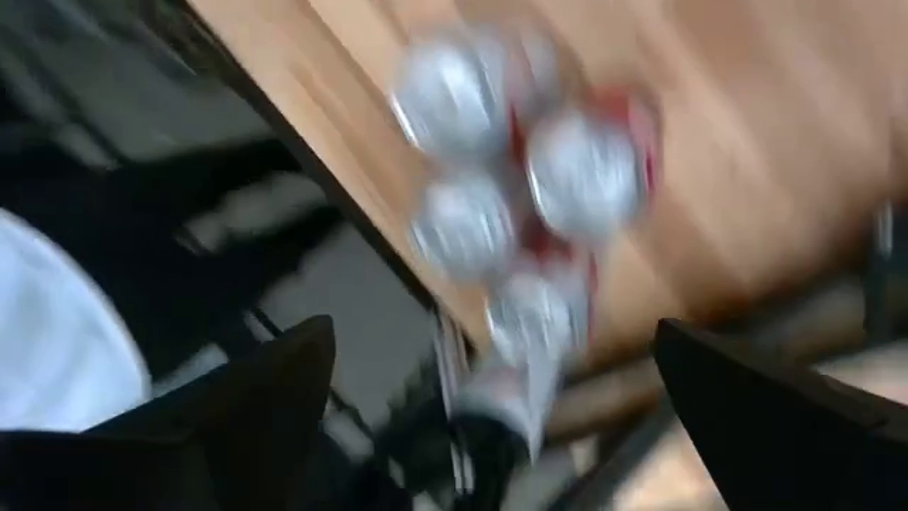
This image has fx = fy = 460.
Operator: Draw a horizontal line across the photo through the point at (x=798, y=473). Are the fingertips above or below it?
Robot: above
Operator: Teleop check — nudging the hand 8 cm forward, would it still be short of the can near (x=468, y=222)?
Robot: yes
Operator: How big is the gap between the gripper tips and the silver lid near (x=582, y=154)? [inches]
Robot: 5.0 in
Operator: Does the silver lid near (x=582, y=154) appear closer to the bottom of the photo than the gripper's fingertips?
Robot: no
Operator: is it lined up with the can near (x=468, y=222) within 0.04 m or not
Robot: yes
